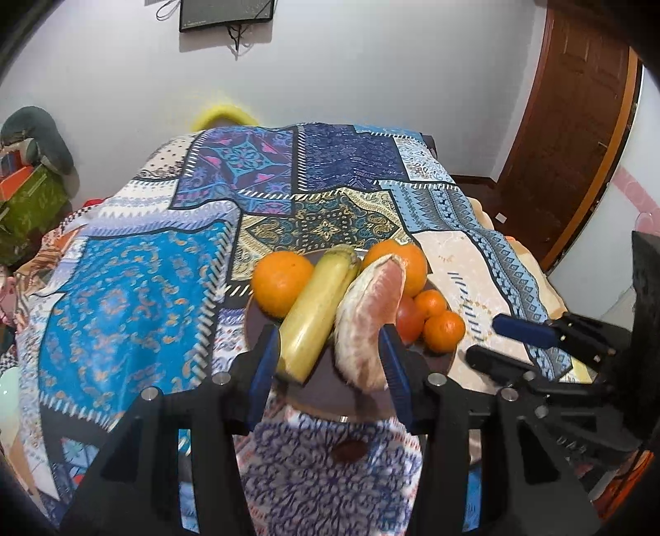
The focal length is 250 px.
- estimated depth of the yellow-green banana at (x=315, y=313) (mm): 175
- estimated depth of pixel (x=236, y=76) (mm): 843
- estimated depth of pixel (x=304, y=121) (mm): 1127
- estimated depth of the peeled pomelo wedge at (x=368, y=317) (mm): 170
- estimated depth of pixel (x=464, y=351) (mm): 221
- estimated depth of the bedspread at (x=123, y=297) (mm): 190
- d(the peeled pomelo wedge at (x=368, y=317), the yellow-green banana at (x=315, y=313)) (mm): 37
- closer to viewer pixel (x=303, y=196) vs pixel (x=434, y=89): pixel (x=303, y=196)
